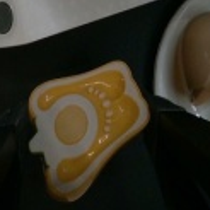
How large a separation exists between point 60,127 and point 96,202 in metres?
0.138

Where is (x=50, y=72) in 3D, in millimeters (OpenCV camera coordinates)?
(-45, -20, 217)

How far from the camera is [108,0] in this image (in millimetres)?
189

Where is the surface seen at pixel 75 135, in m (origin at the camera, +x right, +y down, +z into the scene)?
(-0.012, 0.009, 0.105)

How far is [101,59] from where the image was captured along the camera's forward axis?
0.222m

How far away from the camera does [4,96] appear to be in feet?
0.701

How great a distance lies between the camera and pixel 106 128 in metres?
0.107

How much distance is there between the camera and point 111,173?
0.232m

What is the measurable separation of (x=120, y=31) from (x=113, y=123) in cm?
12.8

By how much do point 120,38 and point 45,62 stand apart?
2.52 inches

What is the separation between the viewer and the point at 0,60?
0.212m

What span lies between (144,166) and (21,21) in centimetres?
13.5

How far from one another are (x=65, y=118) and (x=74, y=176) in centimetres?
1.7

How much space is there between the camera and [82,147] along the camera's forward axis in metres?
0.105

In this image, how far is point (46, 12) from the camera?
0.183 meters

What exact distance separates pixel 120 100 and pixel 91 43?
119 millimetres

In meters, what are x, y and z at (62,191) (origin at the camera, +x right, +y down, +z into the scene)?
(-0.017, 0.025, 0.104)

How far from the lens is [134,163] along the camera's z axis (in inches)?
9.24
